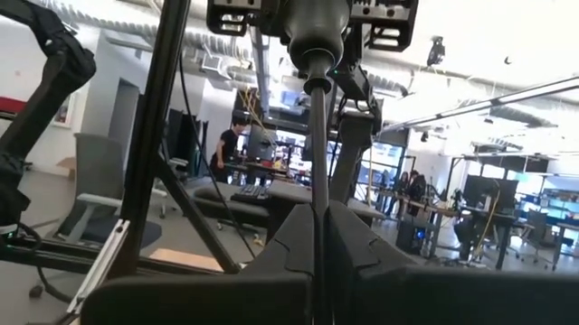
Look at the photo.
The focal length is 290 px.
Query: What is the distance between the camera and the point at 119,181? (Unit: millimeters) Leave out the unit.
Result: 2065
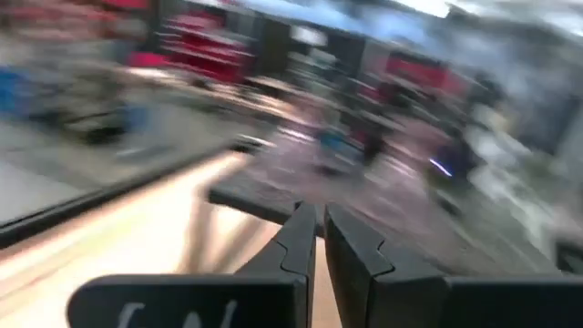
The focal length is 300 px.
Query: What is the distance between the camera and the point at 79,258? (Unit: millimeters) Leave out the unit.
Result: 318
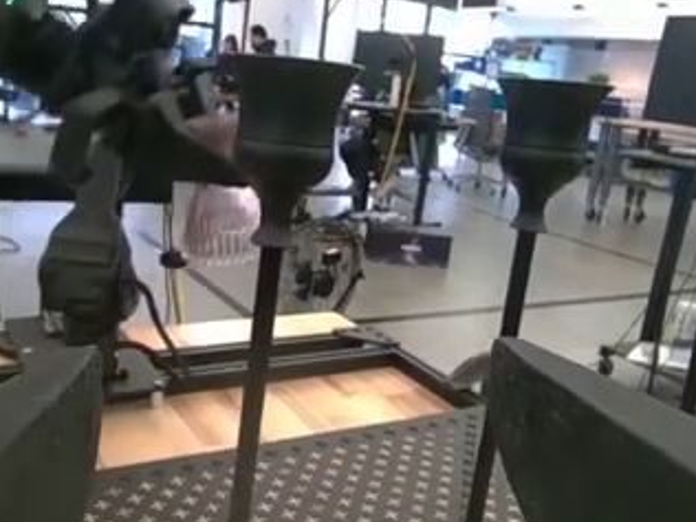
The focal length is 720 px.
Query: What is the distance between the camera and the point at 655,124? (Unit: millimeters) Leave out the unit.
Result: 3004
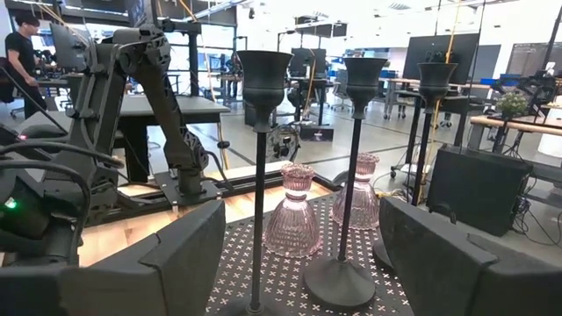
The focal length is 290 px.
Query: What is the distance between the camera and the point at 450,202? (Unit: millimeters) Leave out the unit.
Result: 2383
